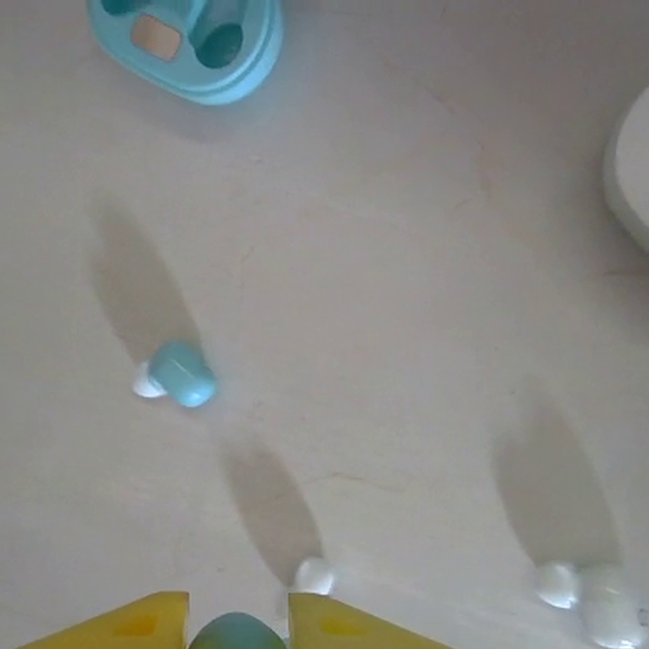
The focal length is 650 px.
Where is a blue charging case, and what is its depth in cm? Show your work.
Pixel: (208, 50)
Edges: (109, 52), (277, 52)
Apparent span = 277 − 109 = 168 px
True span ≈ 4.8 cm
Depth = focal length × true span ÷ apparent span = 650 × 4.8 ÷ 168 = 18.6 cm
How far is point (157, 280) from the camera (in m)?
0.206
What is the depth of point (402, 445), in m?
0.186
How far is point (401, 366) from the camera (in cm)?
18.3
